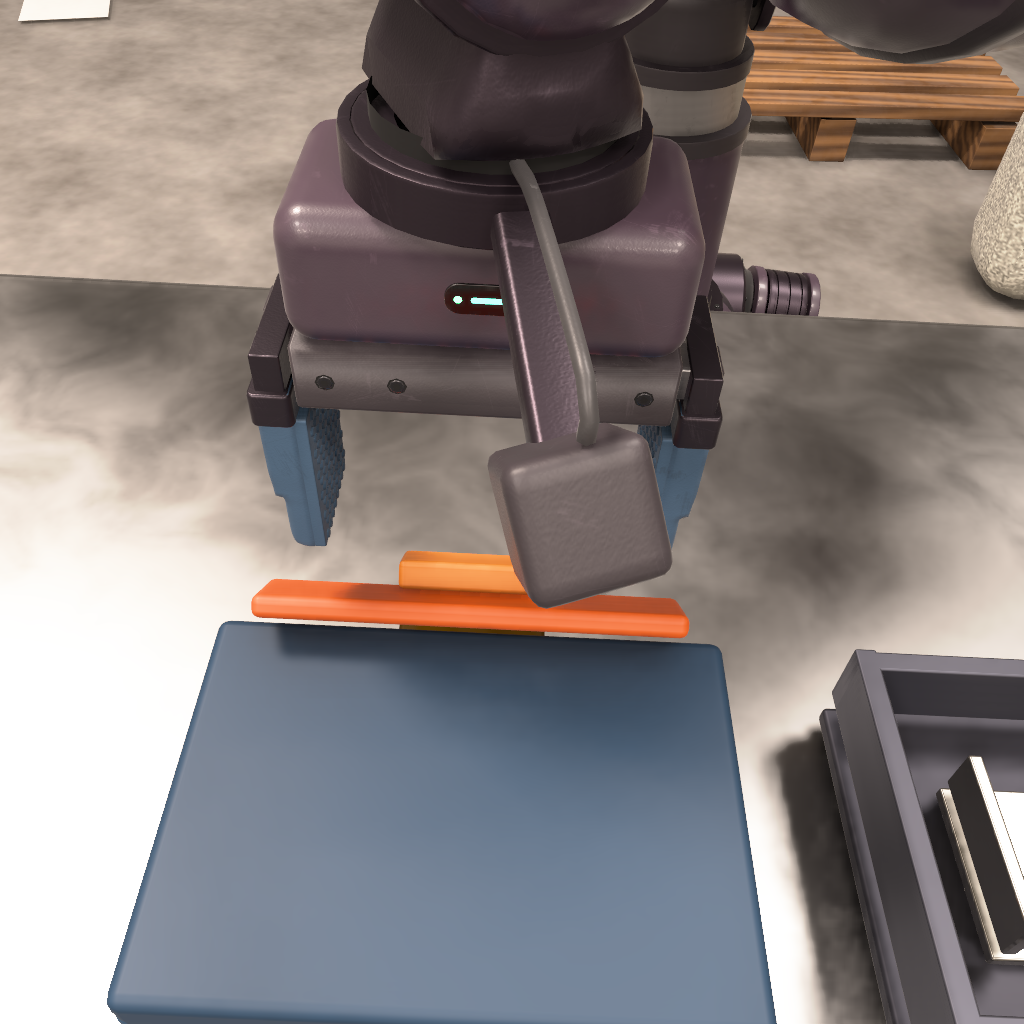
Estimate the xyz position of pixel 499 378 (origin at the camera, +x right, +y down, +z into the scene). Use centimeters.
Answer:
(-0.3, -3.2, 22.2)

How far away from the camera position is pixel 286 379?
237mm

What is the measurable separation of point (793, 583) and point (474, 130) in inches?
12.03

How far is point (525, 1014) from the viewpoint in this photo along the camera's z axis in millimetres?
228

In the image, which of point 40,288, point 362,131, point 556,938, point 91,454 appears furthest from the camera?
point 40,288

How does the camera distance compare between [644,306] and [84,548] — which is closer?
[644,306]

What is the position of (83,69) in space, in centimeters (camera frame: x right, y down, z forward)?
(-130.8, -135.0, 278.4)

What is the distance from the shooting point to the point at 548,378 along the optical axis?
0.160m

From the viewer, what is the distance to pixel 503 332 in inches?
8.30

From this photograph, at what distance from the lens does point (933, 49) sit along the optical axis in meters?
0.201

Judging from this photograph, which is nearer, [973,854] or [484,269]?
[484,269]

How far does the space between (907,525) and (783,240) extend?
6.552 ft

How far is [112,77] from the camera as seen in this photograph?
9.035ft

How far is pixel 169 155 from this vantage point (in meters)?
2.437

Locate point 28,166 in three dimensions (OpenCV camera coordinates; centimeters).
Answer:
(-125.4, -89.6, 236.7)

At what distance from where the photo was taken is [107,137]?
8.177 feet

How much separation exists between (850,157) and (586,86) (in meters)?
2.755

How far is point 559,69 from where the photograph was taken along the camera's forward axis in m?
0.170

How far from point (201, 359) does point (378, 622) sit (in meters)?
0.290

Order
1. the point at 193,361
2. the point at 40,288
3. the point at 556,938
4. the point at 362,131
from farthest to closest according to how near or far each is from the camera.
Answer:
the point at 40,288 → the point at 193,361 → the point at 556,938 → the point at 362,131

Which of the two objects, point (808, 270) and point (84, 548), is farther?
point (808, 270)

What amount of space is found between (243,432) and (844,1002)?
368 millimetres

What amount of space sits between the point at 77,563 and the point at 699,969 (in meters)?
0.318
